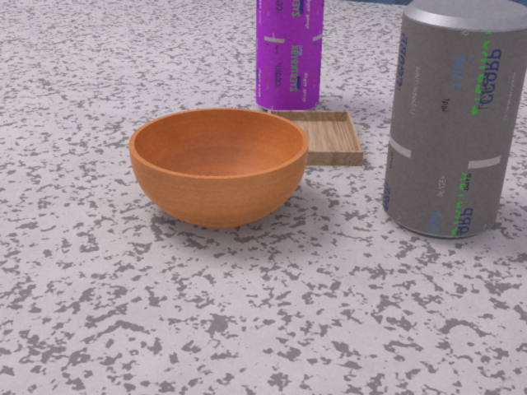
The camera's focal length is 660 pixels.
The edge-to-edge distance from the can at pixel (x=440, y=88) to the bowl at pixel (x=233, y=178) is 45 millimetres.
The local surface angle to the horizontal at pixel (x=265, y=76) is 90°.
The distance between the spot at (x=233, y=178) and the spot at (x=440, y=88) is 112 millimetres.
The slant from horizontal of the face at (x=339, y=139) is 0°.
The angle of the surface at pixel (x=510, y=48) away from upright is 0°.
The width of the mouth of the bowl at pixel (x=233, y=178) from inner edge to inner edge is 97 millimetres.
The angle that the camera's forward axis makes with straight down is 62°.
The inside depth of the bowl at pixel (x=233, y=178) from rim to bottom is 41 millimetres.
